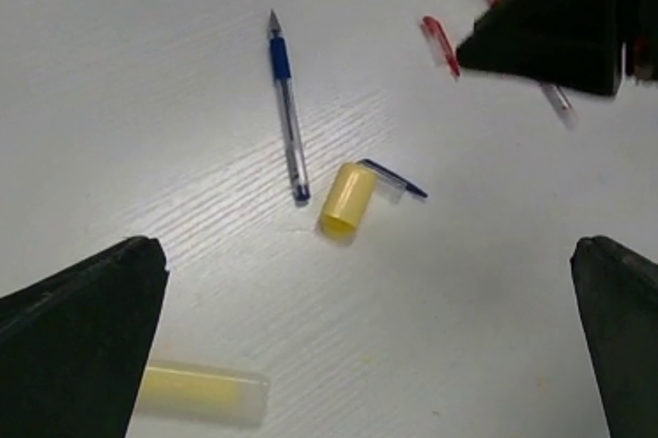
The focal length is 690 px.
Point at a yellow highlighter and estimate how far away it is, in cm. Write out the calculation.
Pixel: (218, 394)
Opposite edges: (199, 419), (206, 368)
Size in pixels = sqrt((206 - 199)**2 + (419 - 368)**2) = 51 px
True size ~ 2.6 cm
Depth = focal length * true size / size in pixels = 690 * 2.6 / 51 = 35.2 cm
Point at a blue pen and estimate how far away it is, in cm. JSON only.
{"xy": [280, 67], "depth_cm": 44.4}
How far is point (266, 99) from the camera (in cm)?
43.8
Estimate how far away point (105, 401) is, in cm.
12.0
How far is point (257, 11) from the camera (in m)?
0.463
